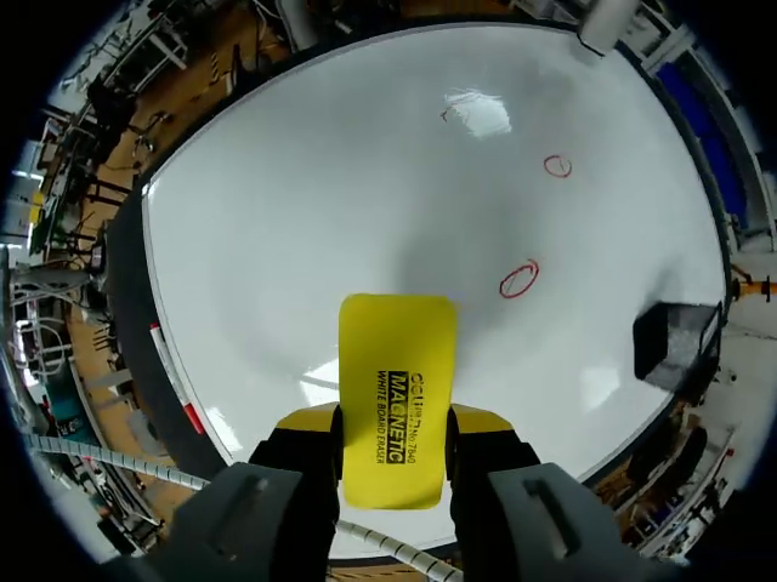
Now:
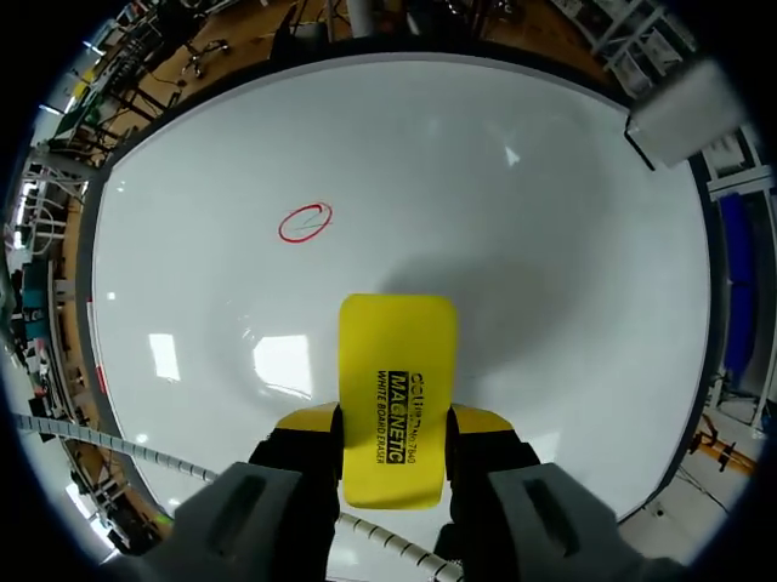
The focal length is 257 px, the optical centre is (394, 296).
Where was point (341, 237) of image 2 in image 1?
[489, 117]
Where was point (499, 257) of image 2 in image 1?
[565, 117]
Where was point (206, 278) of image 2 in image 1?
[387, 169]
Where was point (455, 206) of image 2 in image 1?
[532, 97]
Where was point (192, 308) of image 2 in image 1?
[376, 202]
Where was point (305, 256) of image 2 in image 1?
[473, 131]
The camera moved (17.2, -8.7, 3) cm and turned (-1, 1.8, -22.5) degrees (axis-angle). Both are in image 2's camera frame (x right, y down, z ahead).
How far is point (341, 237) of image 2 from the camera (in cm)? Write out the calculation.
In image 1: (489, 117)
Lens distortion: too large to triangulate
Depth by eye ≈ 15.3 cm
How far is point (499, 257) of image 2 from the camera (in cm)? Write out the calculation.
In image 1: (565, 117)
Lens distortion: too large to triangulate
Depth by eye ≈ 15.1 cm
